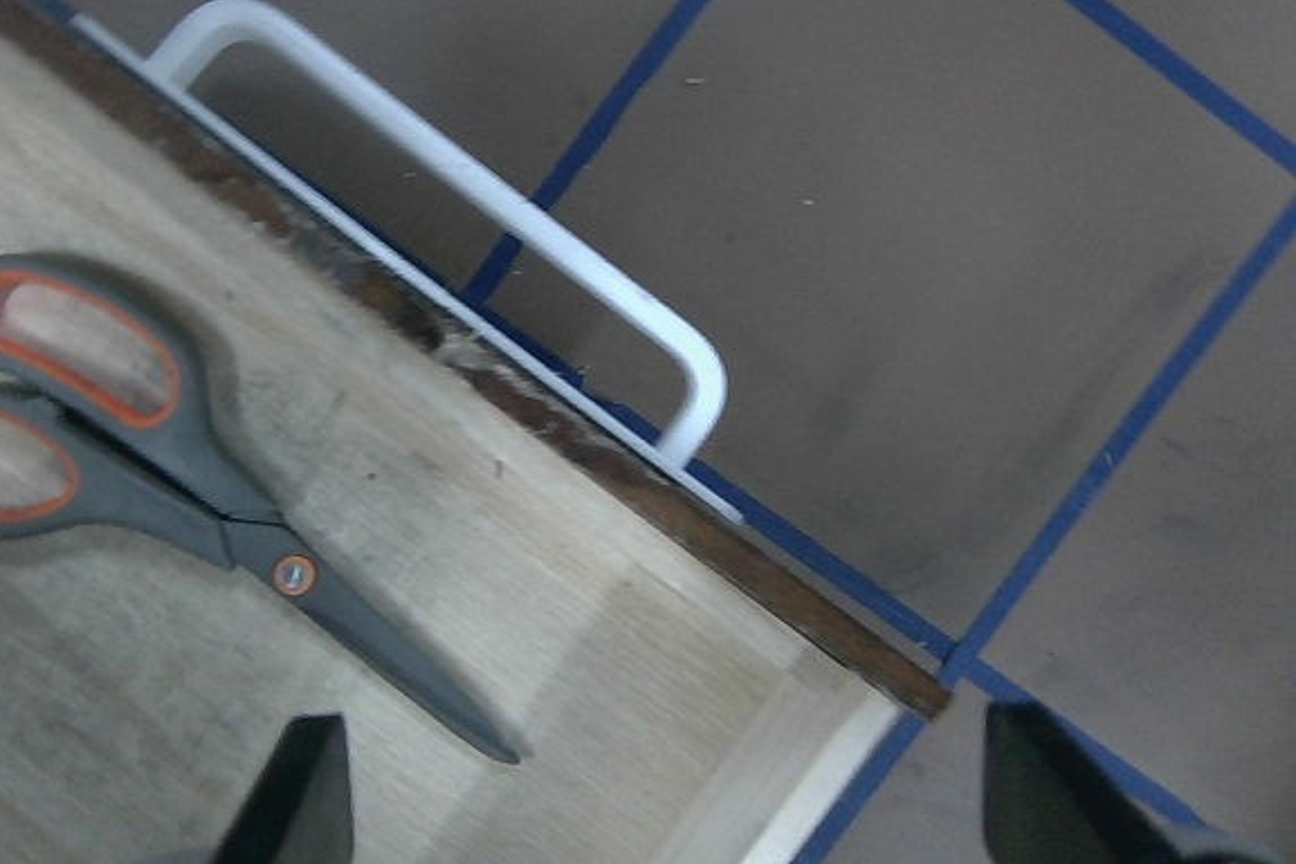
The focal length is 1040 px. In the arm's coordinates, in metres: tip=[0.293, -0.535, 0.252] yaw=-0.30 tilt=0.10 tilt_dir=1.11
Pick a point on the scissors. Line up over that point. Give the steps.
Scissors: pixel (106, 438)
Spot straight below the gripper: (619, 553)
Error right in the image ≈ -0.140 m
Error up in the image ≈ 0.036 m
Image right, in the arm's axes = (cos(yaw), sin(yaw)) = (cos(-0.30), sin(-0.30)) = (0.955, -0.296)
Image up, in the arm's axes = (-sin(yaw), cos(yaw)) = (0.296, 0.955)
Move = error right * image right + error up * image up = -0.140 * (0.955, -0.296) + 0.036 * (0.296, 0.955) = (-0.123, 0.076) m
New position = tip + move = (0.293, -0.535) + (-0.123, 0.076) = (0.170, -0.459) m
Distance to move = sqrt((-0.123)^2 + 0.076^2) = 0.145 m
Lined up to begin with (within 0.02 m)? 0.145 >= 0.02, so no
